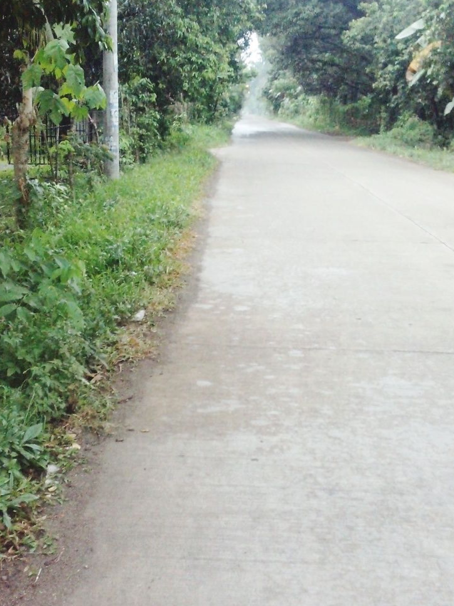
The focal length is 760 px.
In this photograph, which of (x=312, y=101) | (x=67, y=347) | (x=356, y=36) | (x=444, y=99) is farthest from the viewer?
(x=312, y=101)

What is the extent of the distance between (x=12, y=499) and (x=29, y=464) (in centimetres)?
40

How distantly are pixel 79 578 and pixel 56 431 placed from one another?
129cm

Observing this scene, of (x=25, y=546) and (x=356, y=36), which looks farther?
(x=356, y=36)

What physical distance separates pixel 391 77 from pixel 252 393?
25.0 m

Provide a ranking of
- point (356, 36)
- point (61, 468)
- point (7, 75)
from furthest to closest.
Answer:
point (356, 36), point (7, 75), point (61, 468)

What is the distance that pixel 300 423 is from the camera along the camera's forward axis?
4330 mm

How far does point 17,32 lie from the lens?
691 centimetres

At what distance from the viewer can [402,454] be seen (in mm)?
3958

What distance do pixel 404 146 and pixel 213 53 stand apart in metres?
9.23

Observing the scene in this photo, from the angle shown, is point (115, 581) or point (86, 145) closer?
point (115, 581)

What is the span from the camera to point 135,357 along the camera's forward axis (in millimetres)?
5328

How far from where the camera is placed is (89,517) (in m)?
3.42

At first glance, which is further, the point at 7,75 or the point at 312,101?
the point at 312,101

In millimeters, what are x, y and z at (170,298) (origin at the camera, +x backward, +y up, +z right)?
(-6746, 35, -499)

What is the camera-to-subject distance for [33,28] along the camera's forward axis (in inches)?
238

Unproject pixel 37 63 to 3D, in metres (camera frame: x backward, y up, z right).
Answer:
(-4.77, 1.48, -1.17)

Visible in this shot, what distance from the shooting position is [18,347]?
470 centimetres

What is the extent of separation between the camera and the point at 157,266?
737 centimetres

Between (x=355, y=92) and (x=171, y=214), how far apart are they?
32867 millimetres

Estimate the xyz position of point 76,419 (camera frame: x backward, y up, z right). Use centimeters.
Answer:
(-433, -66, -86)

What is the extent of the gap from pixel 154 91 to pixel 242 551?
651 inches

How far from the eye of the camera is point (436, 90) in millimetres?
24265
